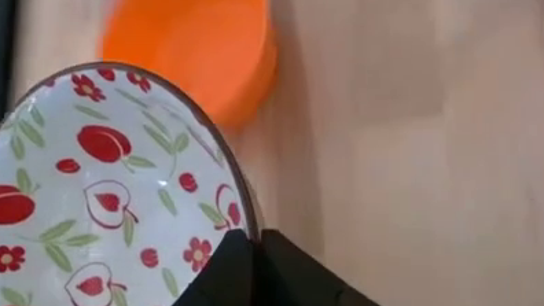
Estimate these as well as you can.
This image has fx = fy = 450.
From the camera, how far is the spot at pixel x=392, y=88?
Maybe 25.5 centimetres.
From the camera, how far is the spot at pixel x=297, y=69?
Maybe 28.0 centimetres.
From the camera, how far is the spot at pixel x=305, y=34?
Maybe 28.2 centimetres.
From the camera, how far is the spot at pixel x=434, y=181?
Maybe 23.7 centimetres.
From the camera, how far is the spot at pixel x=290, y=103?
Maybe 27.6 centimetres.
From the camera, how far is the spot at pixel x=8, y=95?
Maybe 38.4 centimetres.
